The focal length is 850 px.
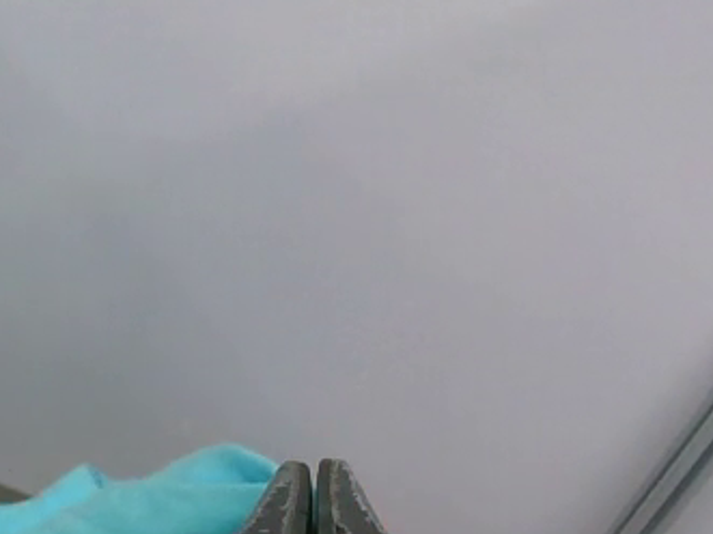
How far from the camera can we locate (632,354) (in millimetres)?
720

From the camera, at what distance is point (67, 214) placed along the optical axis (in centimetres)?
73.4

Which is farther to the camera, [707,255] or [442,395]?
[442,395]

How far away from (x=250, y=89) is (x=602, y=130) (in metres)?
0.269

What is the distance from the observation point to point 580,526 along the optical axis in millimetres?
799

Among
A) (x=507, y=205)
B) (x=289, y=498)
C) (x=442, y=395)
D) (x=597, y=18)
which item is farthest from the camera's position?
(x=442, y=395)

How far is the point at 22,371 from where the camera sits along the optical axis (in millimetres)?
810

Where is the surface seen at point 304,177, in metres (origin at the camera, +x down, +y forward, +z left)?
(-0.071, 0.694, 0.042)

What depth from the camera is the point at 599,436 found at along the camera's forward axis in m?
0.756

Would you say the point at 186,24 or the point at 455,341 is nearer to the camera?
the point at 186,24

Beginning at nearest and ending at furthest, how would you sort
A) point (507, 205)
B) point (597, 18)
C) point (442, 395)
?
1. point (597, 18)
2. point (507, 205)
3. point (442, 395)

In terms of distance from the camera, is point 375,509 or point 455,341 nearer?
point 455,341

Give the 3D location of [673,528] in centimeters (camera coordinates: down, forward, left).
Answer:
(23.7, 74.8, -28.7)

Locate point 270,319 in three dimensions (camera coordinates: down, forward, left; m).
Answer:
(0.048, 0.751, 0.077)

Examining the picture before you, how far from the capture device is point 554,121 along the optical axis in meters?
0.653

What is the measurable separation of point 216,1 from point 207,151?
116mm

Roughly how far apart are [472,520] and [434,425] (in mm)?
117

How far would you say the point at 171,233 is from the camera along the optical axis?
0.729 meters

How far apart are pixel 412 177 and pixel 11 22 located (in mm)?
336

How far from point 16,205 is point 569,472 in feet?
1.820

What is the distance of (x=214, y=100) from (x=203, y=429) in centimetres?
32.0

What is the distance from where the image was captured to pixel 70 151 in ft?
2.329

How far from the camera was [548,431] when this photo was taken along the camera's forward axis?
29.98 inches
